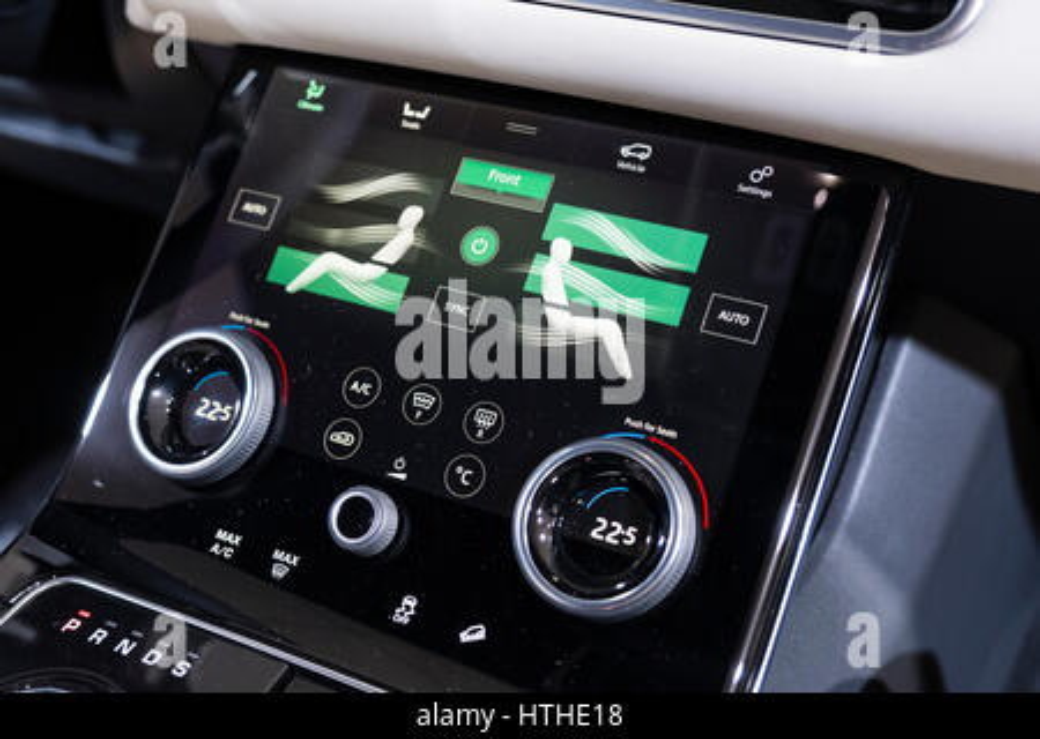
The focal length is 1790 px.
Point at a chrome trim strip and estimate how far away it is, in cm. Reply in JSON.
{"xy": [810, 460], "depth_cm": 54.4}
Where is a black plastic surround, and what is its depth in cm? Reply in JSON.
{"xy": [477, 426], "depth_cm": 58.0}
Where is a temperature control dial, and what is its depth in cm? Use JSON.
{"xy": [604, 530], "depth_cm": 54.4}
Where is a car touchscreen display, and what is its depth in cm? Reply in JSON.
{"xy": [507, 282], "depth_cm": 59.2}
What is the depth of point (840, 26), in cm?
54.7
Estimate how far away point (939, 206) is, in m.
0.605
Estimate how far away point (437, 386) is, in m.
0.588
